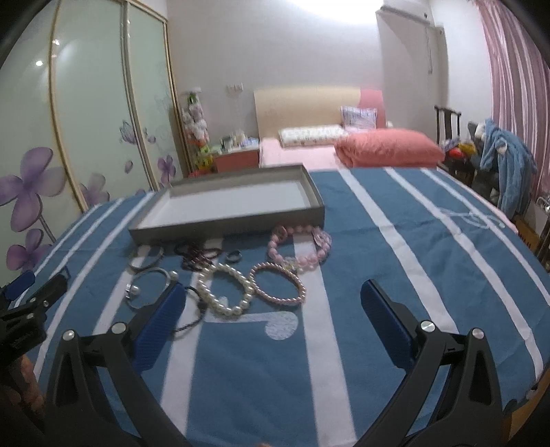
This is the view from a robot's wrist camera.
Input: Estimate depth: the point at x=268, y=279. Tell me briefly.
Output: The point at x=268, y=279 is at a depth of 23.5cm.
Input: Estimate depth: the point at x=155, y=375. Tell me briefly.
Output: The point at x=155, y=375 is at a depth of 13.7cm.
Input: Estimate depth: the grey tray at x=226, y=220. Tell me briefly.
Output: The grey tray at x=226, y=220 is at a depth of 29.3cm.
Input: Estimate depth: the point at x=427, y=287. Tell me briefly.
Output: The point at x=427, y=287 is at a depth of 18.7cm.
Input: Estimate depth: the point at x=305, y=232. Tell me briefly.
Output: The point at x=305, y=232 is at a depth of 30.2cm.
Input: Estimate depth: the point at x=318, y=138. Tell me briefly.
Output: The point at x=318, y=138 is at a depth of 176.1cm.
